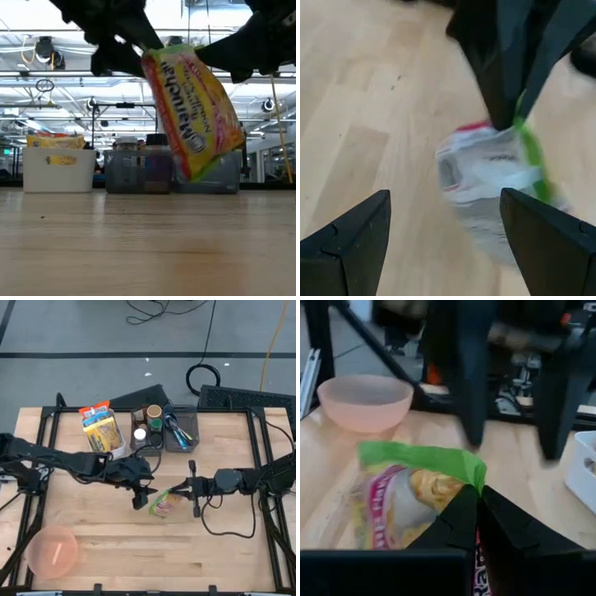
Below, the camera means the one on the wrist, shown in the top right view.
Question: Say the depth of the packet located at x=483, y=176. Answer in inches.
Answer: 5.5

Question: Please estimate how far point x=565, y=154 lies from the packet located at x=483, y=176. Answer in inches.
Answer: 10.7

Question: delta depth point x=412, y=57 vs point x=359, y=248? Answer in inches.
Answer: 12.6

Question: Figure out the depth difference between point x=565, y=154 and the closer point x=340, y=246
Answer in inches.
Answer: 12.3

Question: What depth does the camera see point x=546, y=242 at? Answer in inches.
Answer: 3.0

